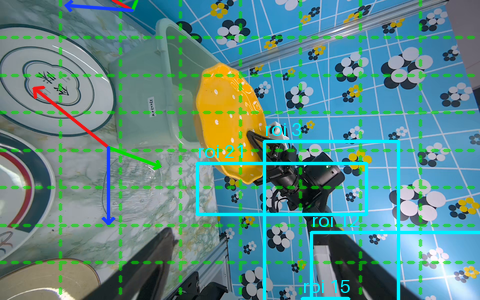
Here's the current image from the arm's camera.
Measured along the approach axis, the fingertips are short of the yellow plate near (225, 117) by 0.214 meters.
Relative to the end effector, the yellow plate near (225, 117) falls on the left.
